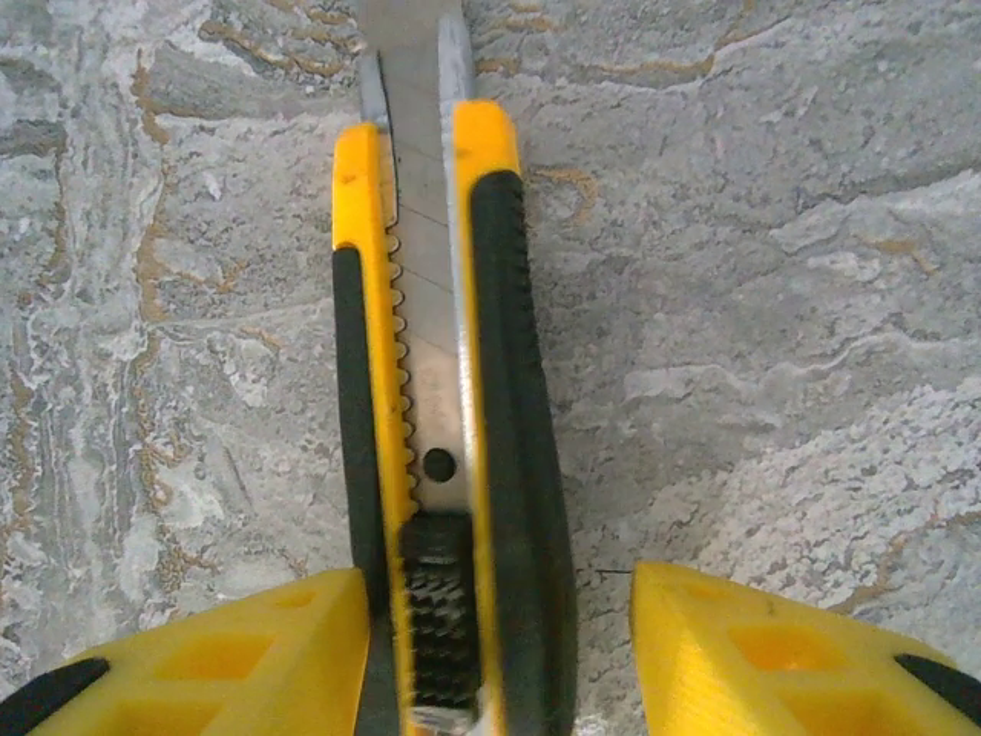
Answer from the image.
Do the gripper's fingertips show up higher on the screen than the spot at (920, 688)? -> Yes
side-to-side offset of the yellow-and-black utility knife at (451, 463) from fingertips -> 0.007 m left
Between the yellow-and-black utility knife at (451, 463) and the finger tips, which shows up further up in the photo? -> The yellow-and-black utility knife at (451, 463)
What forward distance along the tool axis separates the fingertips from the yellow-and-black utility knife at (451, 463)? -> Approximately 0.008 m
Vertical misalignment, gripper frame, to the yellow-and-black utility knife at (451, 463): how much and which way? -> 0.019 m up
